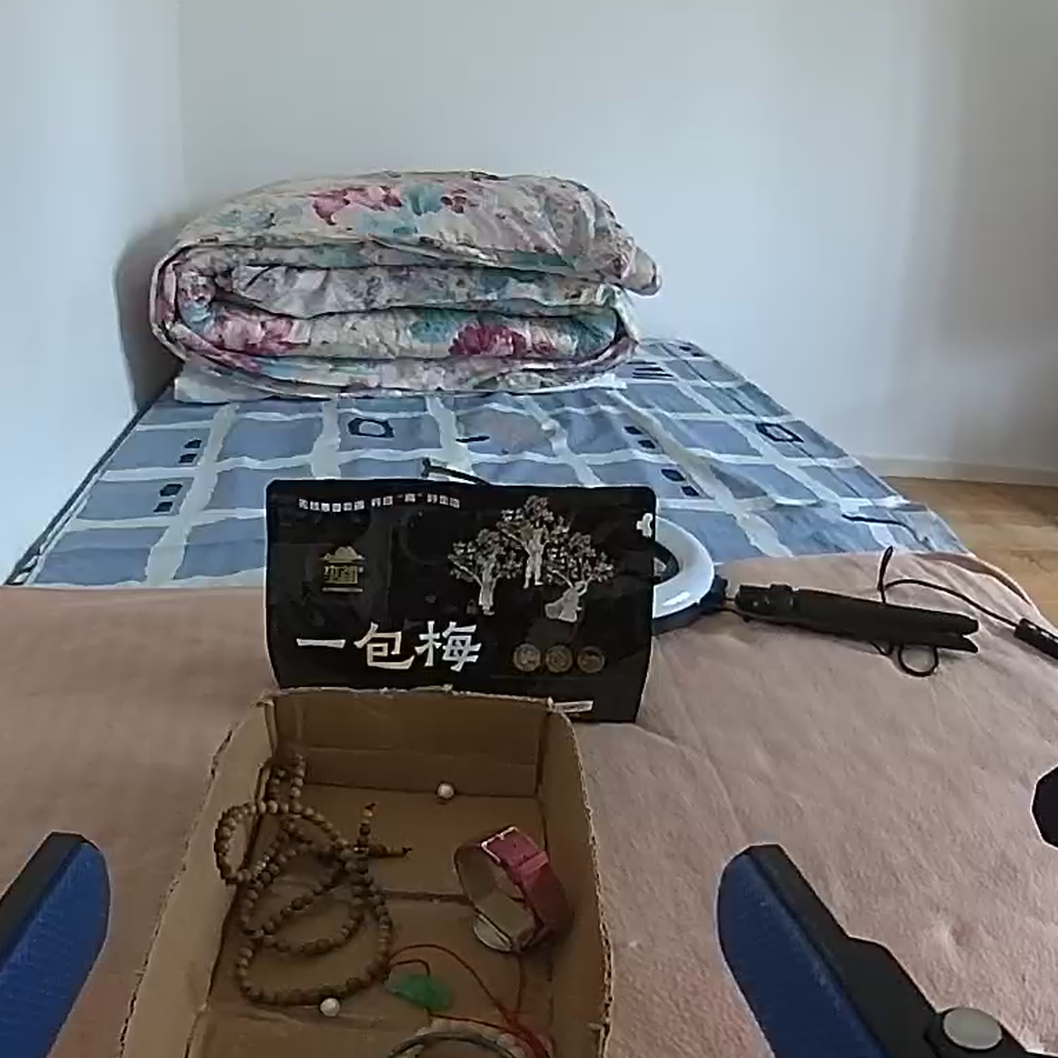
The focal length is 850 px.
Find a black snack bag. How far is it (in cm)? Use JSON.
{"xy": [458, 599], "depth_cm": 51.6}
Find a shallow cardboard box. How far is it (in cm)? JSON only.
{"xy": [573, 811], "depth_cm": 39.8}
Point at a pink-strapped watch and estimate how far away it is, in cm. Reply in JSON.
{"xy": [513, 887], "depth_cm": 36.2}
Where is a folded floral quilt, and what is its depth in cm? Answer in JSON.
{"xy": [403, 290], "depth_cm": 117.3}
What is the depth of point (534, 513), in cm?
49.8
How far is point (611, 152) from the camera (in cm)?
149.9
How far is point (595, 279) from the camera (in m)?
1.157
